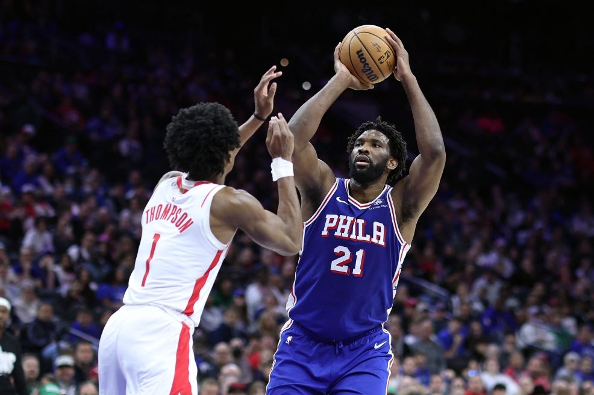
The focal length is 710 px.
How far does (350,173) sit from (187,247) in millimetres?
1579

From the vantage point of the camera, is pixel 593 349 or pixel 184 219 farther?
pixel 593 349

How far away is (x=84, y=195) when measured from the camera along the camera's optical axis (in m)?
11.9

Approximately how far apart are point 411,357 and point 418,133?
6339 mm

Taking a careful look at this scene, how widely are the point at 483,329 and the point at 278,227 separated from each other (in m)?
9.48

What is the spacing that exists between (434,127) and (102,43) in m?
14.3

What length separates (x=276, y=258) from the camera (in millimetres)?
12516

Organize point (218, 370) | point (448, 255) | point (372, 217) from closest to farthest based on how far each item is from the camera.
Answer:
point (372, 217) < point (218, 370) < point (448, 255)

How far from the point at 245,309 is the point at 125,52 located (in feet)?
30.2

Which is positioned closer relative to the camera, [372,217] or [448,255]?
[372,217]

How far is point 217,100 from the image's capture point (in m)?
16.9

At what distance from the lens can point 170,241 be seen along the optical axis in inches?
149

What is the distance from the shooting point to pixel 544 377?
10.9 metres

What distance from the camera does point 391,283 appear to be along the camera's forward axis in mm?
4798

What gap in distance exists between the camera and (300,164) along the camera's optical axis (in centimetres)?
486

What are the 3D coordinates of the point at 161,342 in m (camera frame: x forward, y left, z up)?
(3.64, 0.69, -0.75)

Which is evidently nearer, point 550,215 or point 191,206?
point 191,206

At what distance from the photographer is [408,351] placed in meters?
10.9

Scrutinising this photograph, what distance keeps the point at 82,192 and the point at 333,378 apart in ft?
27.7

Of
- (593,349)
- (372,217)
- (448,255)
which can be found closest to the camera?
(372,217)

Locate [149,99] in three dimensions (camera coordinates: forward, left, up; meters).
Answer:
(16.01, 3.32, 2.22)

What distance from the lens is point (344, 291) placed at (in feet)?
15.3

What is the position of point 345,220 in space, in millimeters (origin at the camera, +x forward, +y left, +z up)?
(4821, -329, -153)
